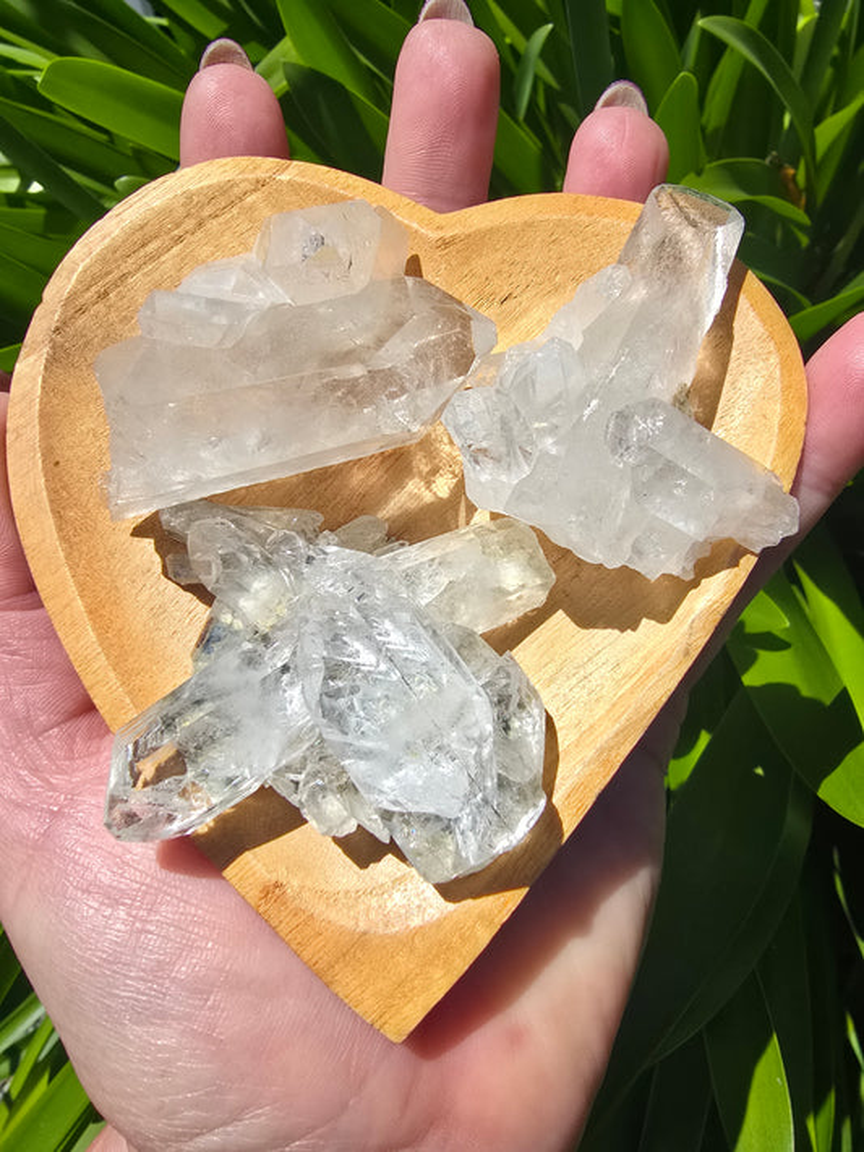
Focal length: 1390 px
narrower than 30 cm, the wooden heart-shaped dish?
yep
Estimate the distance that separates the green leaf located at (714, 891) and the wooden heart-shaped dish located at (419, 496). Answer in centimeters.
8.6
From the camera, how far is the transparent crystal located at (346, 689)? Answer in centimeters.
19.8
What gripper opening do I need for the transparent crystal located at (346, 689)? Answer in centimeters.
6.0
